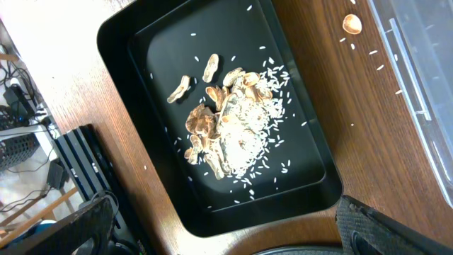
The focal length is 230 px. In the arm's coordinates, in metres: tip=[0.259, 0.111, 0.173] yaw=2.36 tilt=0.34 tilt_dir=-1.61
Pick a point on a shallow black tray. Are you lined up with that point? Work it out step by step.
Shallow black tray: at (146, 44)
Where the gripper would land: (262, 127)
Gap right in the picture ≈ -0.143 m
Gap up in the picture ≈ 0.093 m
Picture right, in the arm's axes = (cos(yaw), sin(yaw)) = (cos(2.36), sin(2.36)) = (-0.710, 0.704)
Picture up, in the arm's axes = (-sin(yaw), cos(yaw)) = (-0.704, -0.710)
Move = gap right · picture right + gap up · picture up = -0.143 · (-0.710, 0.704) + 0.093 · (-0.704, -0.710) = (0.036, -0.167) m
Goal = tip + move = (0.259, 0.111) + (0.036, -0.167) = (0.295, -0.056) m
Length of the move = √(0.036² + (-0.167)²) = 0.171 m
Lined up (within 0.02 m)? 0.171 ≥ 0.02, so no
